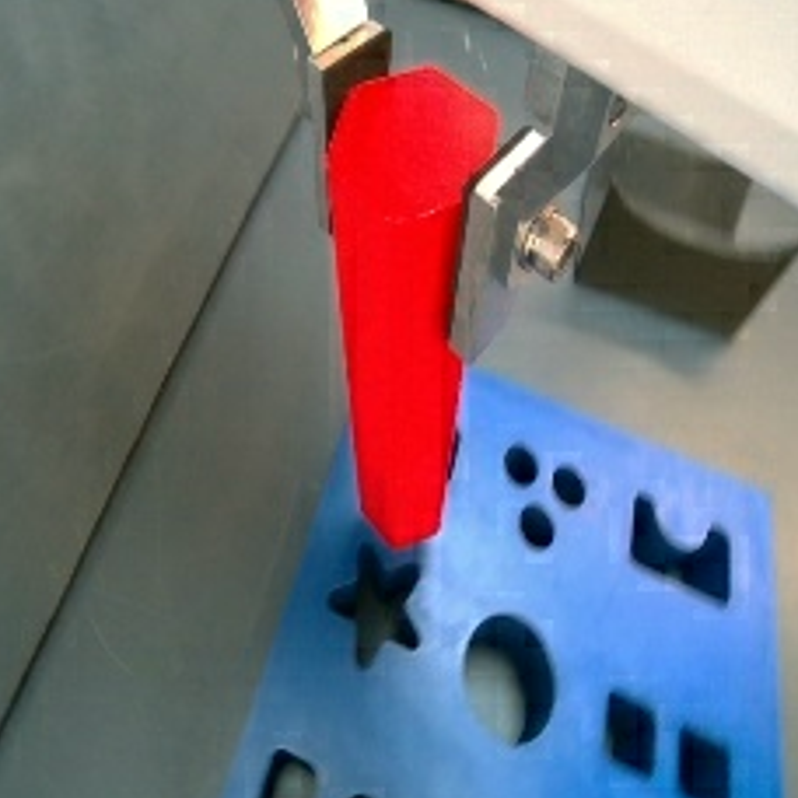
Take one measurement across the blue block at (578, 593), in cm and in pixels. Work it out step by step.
Physical size ~ 23.9 cm
Opposite edges: (295, 593), (771, 593)
Size in pixels = 771 - 295 = 476 px
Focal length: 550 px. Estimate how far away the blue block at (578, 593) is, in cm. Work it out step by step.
Depth = focal length * physical size / size in pixels = 550 * 23.9 / 476 = 27.6 cm
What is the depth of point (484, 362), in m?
0.38
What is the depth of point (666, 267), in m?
0.38
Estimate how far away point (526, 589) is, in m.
0.27
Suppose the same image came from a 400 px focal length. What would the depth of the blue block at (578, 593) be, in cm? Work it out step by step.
Depth = focal length * physical size / size in pixels = 400 * 23.9 / 476 = 20.1 cm
